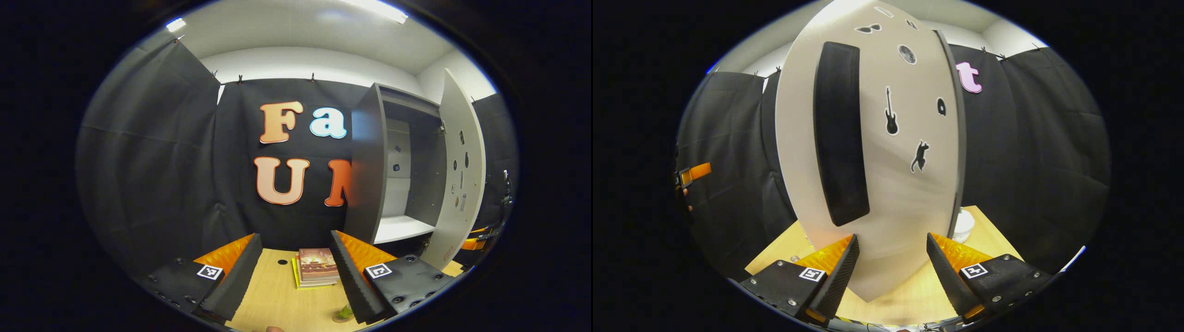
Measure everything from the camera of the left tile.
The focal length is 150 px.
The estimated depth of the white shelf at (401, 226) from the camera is 476 mm.
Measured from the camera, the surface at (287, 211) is 886 mm away.
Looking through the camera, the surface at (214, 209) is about 798 mm away.
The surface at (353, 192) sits 688 mm from the camera.
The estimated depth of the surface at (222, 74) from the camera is 931 mm.
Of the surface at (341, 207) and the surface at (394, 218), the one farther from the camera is the surface at (341, 207).
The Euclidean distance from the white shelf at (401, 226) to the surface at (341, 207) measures 420 mm.
